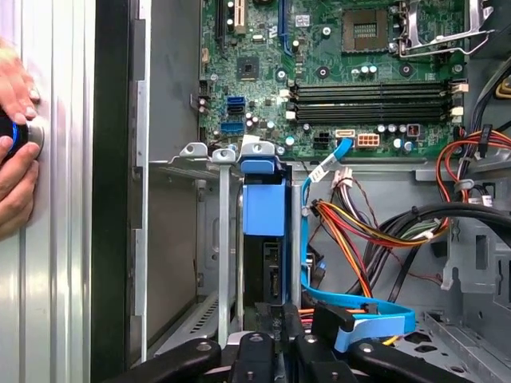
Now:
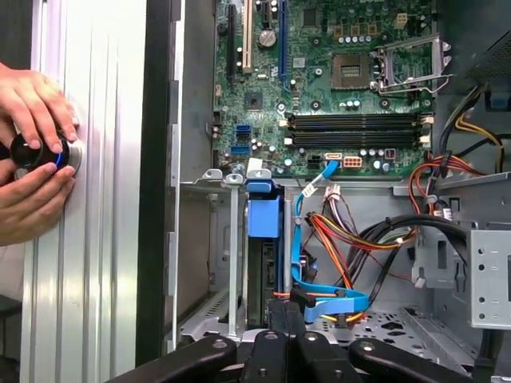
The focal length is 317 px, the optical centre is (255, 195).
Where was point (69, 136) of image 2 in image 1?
[26, 111]
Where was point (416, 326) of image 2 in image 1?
[448, 339]
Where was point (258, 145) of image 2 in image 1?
[253, 121]
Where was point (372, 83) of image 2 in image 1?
[391, 44]
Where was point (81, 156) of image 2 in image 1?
[44, 138]
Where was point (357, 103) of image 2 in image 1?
[373, 69]
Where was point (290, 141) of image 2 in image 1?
[292, 115]
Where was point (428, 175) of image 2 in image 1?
[459, 156]
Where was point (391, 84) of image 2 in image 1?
[415, 46]
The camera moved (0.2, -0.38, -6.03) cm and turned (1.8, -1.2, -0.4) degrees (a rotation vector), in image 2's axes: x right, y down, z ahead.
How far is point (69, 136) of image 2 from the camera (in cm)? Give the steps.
Same point in image 1: (26, 111)
Lens distortion: small
Without the rotation = (26, 111) rotated by (-1.8, 1.2, 0.4) degrees = (38, 121)
Parallax in x = 38 - 69 = -31 px
Pixels from centre = 38 - 255 = -217 px
Depth = (focal length * move right - pixels from centre * move ahead) / parallax = (317 * 0.2 - (-217) * (-6.03)) / (-31) = (63.4 - 1308.51) / (-31) = -1245.11 / (-31) = 40.2 cm
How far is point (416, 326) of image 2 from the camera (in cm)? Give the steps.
Same point in image 1: (448, 339)
Lens distortion: small
Without the rotation = (448, 339) rotated by (-1.8, 1.2, 0.4) degrees = (459, 355)
Parallax in x = 459 - 416 = 43 px
Pixels from centre = 459 - 255 = 204 px
Depth = (focal length * move right - pixels from centre * move ahead) / parallax = (317 * 0.2 - 204 * (-6.03)) / 43 = (63.4 - (-1230.12)) / 43 = 1293.52 / 43 = 30.1 cm
